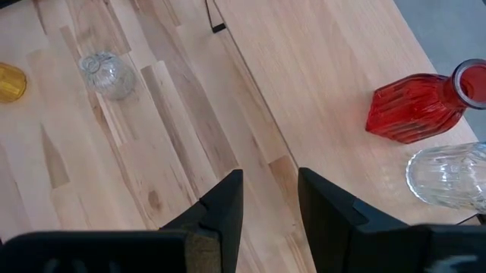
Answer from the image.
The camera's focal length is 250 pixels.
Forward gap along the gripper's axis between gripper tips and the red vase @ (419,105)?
11 centimetres.

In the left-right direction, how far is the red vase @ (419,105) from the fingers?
Right: 14 centimetres.

